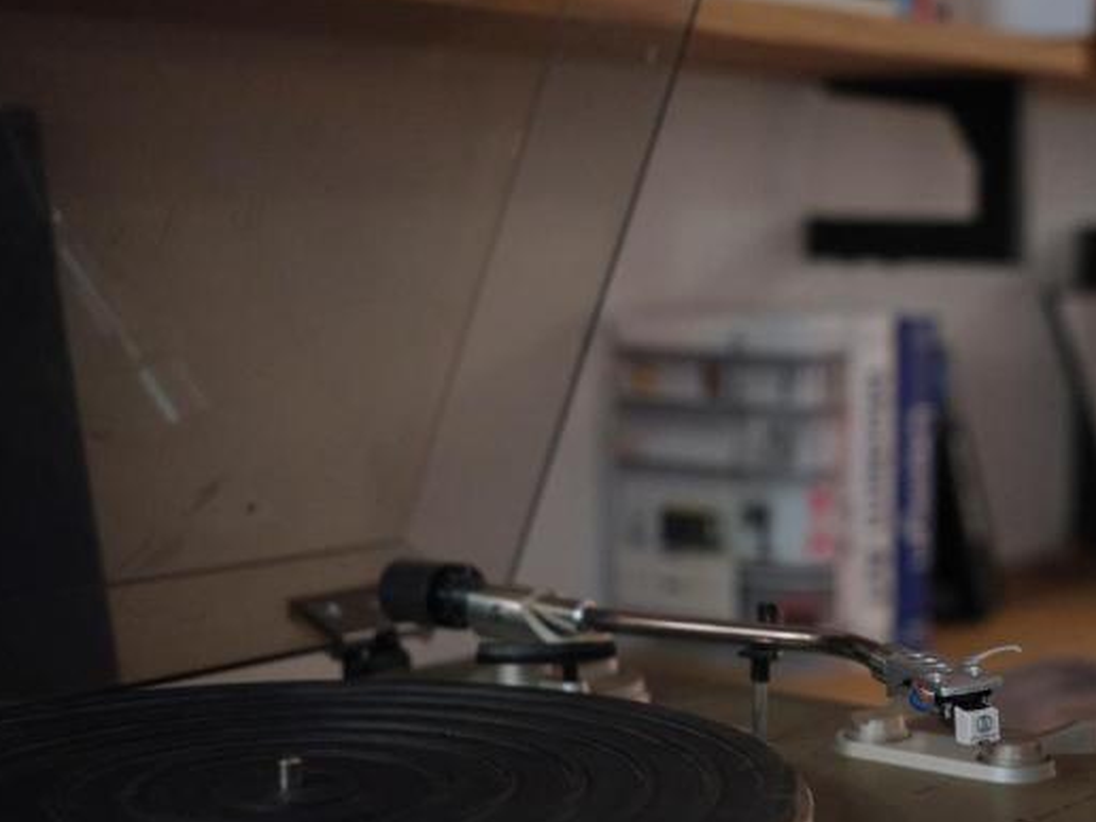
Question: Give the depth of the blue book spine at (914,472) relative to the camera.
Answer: 225.3 centimeters

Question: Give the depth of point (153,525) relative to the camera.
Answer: 174.7 centimeters

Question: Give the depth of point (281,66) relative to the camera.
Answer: 174.2 centimeters

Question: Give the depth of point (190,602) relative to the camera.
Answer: 177.6 centimeters

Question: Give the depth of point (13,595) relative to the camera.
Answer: 168.9 centimeters

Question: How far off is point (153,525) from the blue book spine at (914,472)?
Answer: 65.1 centimeters

